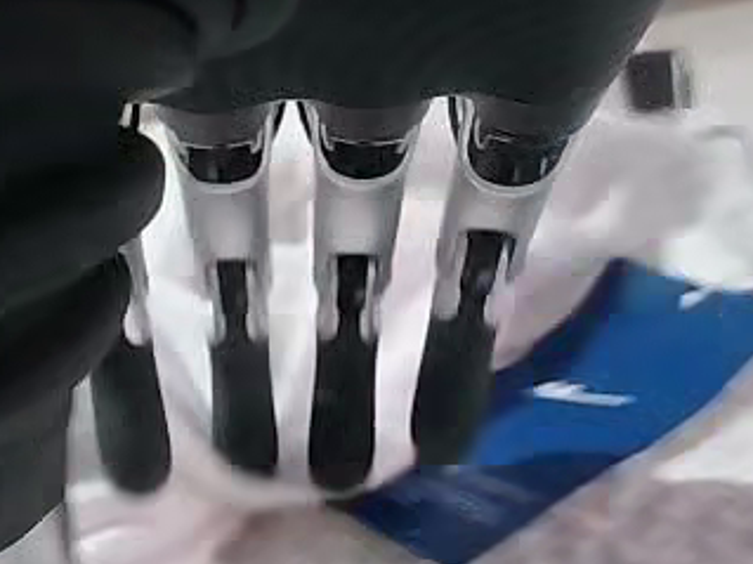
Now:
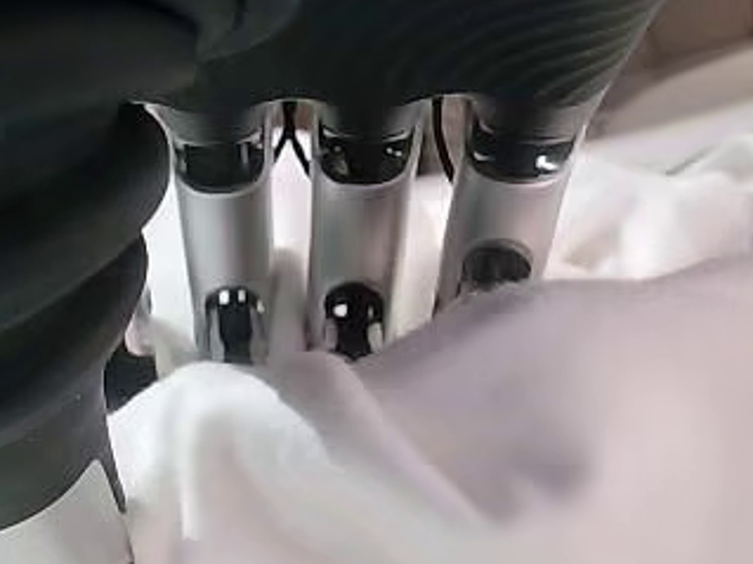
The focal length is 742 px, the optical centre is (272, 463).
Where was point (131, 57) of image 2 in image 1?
on the gripper
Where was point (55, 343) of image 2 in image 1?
on the gripper
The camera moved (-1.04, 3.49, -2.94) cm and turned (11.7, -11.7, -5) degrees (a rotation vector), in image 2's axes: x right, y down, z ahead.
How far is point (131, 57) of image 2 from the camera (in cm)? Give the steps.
Match in image 1: it moves with the camera, so can't triangulate
Depth by eye ≈ 5.5 cm
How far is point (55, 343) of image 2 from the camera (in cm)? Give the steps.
Match in image 1: it moves with the camera, so can't triangulate
Depth by eye ≈ 6.5 cm
